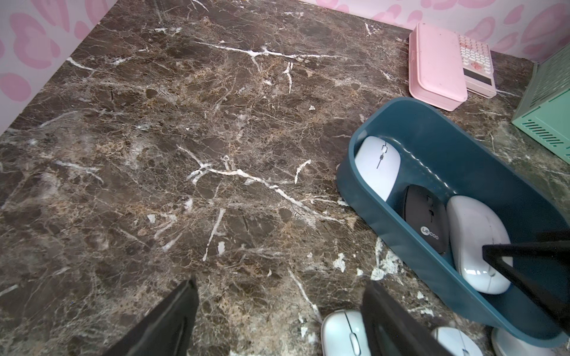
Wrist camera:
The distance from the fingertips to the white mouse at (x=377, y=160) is 222 millimeters.
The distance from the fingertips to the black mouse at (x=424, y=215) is 225 millimeters.
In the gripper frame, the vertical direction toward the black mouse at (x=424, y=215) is down.
